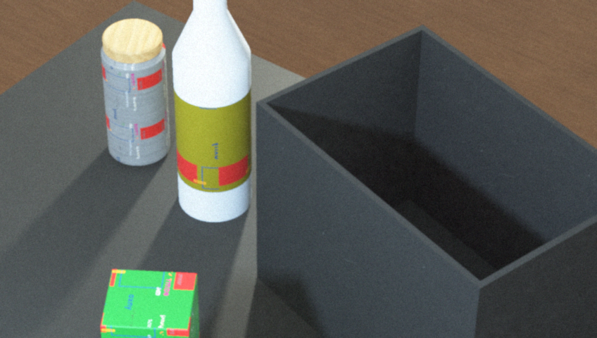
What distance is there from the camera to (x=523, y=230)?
1.61m

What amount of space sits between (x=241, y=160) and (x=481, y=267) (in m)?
0.26

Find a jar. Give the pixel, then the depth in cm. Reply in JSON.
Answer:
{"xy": [135, 92], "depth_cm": 172.6}

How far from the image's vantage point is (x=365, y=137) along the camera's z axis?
165.2 cm

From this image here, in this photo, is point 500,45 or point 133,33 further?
point 500,45

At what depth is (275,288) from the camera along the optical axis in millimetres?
1649

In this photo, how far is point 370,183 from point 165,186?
0.739ft

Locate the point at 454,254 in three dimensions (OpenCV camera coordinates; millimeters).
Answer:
(156, 86, 1695)

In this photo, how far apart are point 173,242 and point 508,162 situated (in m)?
0.35

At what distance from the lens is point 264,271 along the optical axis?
1654mm

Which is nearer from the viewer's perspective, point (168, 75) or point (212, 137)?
point (212, 137)

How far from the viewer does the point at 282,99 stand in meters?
1.54

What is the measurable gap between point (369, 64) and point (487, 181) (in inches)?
6.43

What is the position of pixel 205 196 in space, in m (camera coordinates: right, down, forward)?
(-0.094, 0.028, 1.711)

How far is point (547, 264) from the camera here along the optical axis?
4.589 feet

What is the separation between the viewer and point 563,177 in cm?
152.9

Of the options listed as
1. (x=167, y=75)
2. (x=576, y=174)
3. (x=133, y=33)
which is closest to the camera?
(x=576, y=174)

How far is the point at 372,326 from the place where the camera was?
152.0 centimetres
